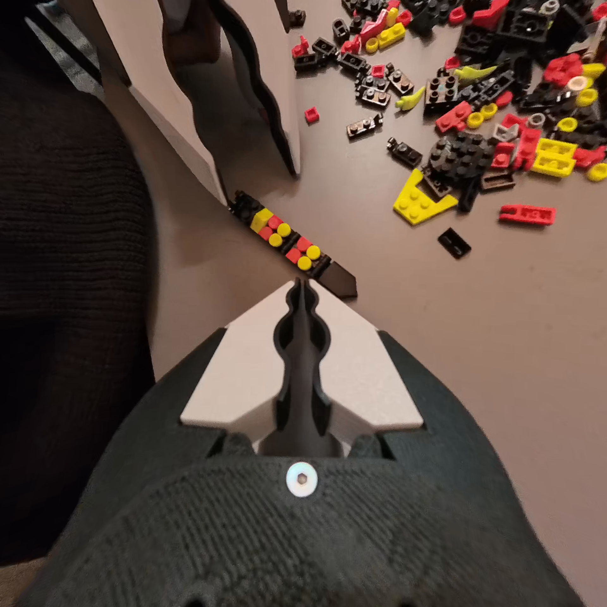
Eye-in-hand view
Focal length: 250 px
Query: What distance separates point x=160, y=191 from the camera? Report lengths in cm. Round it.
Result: 19
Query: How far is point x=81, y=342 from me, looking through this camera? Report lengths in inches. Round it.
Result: 6
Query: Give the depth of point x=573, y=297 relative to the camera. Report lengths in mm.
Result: 124
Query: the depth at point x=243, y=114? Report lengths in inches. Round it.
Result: 7
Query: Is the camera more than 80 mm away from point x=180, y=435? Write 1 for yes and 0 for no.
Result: 0
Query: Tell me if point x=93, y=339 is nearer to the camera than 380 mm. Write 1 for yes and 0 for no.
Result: 1
